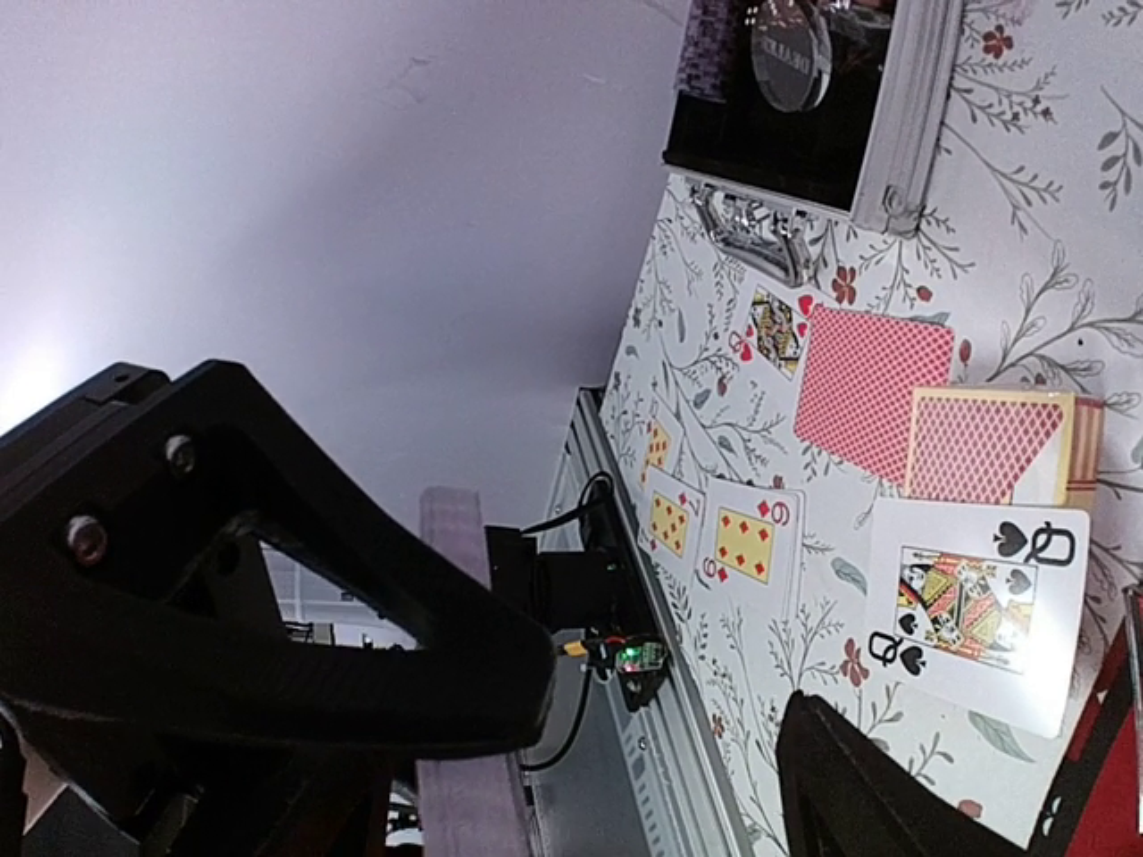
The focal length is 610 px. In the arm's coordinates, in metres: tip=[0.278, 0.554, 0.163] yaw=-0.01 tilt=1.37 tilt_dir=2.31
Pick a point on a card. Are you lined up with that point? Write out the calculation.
Card: at (974, 606)
Going straight down, the gripper lands at: (1029, 652)
Gap right in the picture ~ -0.019 m
Gap up in the picture ~ 0.016 m
Picture right, in the arm's axes = (cos(yaw), sin(yaw)) = (cos(-0.01), sin(-0.01)) = (1.000, -0.010)
Picture up, in the arm's axes = (-sin(yaw), cos(yaw)) = (0.010, 1.000)
Move = gap right * picture right + gap up * picture up = -0.019 * (1.000, -0.010) + 0.016 * (0.010, 1.000) = (-0.019, 0.016) m
New position = tip + move = (0.278, 0.554) + (-0.019, 0.016) = (0.259, 0.570) m
Distance to move = sqrt((-0.019)**2 + 0.016**2) = 0.025 m
Lined up (within 0.02 m)? 0.025 >= 0.02, so no
